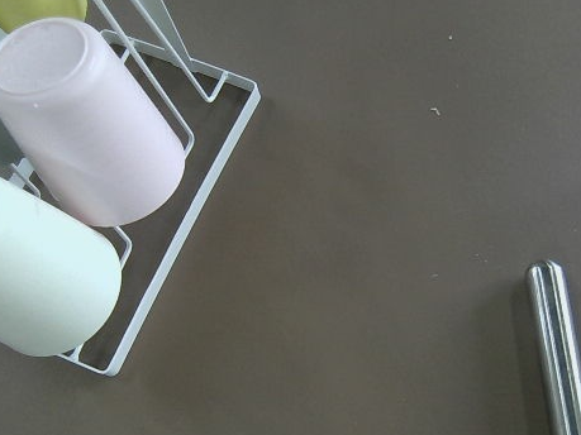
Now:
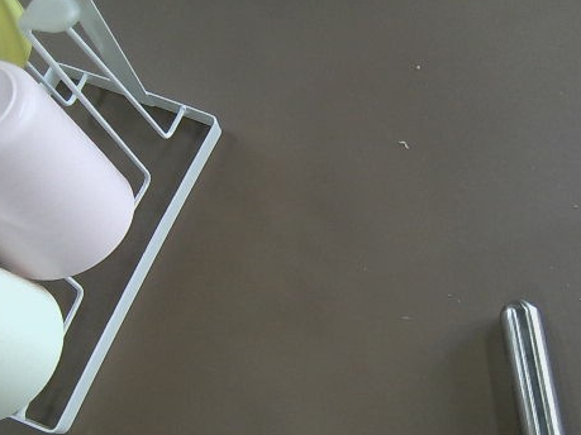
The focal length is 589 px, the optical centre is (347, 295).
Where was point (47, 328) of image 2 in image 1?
[106, 270]
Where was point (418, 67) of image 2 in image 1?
[450, 37]
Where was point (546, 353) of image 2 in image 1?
[569, 309]
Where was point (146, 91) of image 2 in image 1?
[190, 57]
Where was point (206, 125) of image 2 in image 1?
[247, 91]
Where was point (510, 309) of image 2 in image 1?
[536, 267]
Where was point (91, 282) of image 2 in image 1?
[139, 237]
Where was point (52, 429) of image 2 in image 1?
[103, 370]
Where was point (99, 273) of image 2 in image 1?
[146, 229]
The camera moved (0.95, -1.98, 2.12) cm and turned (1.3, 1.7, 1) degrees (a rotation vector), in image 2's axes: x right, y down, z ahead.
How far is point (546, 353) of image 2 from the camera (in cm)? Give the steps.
In image 1: (569, 309)
Lens distortion: small
Corrected for the turn = (569, 309) rotated by (-1.3, -1.7, -1) degrees = (550, 318)
Parallax in y = 318 - 353 = -35 px
Pixels from centre = 318 - 295 = 23 px
Depth = (focal length * move down - pixels from centre * move ahead) / parallax = (589 * (-1.98) - 23 * 2.12) / (-35) = (-1166.22 - 48.76) / (-35) = -1214.98 / (-35) = 34.7 cm
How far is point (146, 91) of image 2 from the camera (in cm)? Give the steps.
In image 1: (190, 57)
Lens distortion: small
Corrected for the turn = (190, 57) rotated by (-1.3, -1.7, -1) degrees = (169, 73)
Parallax in x = 169 - 146 = 23 px
Pixels from centre = 169 - 347 = -178 px
Depth = (focal length * move right - pixels from centre * move ahead) / parallax = (589 * 0.95 - (-178) * 2.12) / 23 = (559.55 - (-377.36)) / 23 = 936.91 / 23 = 40.7 cm
